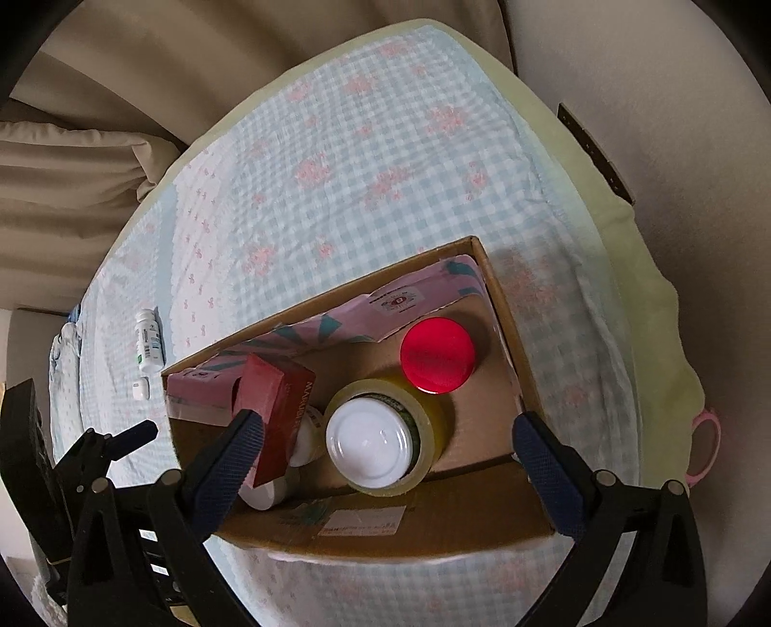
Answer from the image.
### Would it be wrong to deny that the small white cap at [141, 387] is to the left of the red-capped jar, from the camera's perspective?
yes

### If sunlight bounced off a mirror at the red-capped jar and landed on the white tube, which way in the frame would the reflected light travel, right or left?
left

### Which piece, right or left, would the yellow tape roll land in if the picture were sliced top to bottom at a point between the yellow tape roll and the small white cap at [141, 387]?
right

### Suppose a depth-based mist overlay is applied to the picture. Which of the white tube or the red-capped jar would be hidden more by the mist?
the white tube

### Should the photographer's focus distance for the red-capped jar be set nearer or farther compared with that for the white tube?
nearer

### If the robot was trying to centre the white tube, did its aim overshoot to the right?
yes

